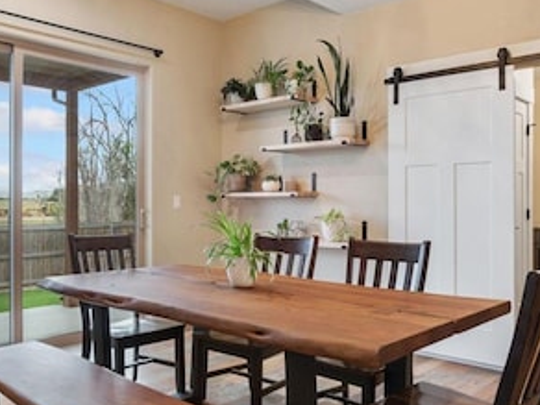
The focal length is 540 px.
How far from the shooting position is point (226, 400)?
3047 millimetres

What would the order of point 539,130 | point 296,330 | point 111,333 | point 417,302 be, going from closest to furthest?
point 296,330
point 417,302
point 111,333
point 539,130

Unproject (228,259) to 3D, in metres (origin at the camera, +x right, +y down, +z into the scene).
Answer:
(-0.20, 0.27, 2.45)

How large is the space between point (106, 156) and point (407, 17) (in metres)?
2.67

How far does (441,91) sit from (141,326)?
2683 mm

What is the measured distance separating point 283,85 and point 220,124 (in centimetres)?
91

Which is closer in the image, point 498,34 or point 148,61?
point 498,34

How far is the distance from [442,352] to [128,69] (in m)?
3.46

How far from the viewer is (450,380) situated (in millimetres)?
3576

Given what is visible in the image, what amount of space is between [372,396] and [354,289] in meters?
0.46

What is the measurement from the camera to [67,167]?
4257mm

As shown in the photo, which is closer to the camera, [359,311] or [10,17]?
[359,311]

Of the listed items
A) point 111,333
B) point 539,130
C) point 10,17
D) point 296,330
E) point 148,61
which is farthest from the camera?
point 539,130

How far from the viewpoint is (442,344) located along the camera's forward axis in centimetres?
401

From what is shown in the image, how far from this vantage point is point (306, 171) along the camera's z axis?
4800 millimetres

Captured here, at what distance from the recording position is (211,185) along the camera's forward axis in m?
5.28

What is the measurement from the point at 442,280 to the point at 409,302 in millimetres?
2014

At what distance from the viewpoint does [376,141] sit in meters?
4.40

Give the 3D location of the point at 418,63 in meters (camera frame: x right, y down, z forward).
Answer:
(1.09, -1.03, 4.16)

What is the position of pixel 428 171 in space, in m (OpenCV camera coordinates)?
(1.15, -0.22, 4.08)

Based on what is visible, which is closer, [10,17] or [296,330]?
[296,330]

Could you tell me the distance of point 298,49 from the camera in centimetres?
483

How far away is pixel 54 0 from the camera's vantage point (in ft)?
13.2
